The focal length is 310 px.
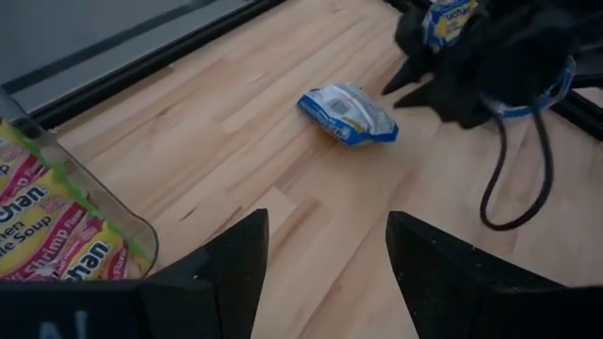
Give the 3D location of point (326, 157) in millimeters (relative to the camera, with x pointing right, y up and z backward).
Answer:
(33, 22, -449)

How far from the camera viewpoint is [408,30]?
1.165 ft

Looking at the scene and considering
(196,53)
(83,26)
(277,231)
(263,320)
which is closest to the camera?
(263,320)

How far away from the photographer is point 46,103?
377 millimetres

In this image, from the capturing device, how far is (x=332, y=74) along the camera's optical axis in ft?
1.765

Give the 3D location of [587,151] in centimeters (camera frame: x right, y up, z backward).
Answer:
(56.2, 4.3, -59.7)

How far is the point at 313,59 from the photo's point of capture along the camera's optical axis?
1.791ft

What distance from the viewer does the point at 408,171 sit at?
0.471 m

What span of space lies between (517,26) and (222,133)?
0.358 m

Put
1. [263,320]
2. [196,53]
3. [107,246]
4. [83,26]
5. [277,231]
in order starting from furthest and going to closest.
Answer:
[83,26]
[196,53]
[277,231]
[263,320]
[107,246]

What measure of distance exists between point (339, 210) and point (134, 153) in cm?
27.6

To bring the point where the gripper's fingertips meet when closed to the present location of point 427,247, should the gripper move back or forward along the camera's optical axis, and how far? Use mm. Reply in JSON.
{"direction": "back", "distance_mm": 32}

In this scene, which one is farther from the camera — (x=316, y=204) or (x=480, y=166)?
(x=480, y=166)

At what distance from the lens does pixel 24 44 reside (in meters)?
1.494

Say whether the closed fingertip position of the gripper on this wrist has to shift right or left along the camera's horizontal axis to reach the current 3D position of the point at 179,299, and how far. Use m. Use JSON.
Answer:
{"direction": "left", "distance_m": 0.029}

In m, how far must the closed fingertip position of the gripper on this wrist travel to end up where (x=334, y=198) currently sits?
0.312

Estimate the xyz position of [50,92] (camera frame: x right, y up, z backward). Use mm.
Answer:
(-323, 102, -384)

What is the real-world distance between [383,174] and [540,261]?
263 millimetres

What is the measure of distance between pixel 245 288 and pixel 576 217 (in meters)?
0.638

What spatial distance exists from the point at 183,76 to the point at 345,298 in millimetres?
389

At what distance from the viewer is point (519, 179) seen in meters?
0.517

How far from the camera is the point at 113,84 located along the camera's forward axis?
0.418 metres

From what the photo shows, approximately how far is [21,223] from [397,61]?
0.601 meters

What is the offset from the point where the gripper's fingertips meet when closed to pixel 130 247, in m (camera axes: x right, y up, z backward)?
(-0.173, -0.051, -0.175)

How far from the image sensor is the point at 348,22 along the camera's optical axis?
2.054 feet

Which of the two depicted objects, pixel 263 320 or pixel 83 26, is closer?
pixel 263 320
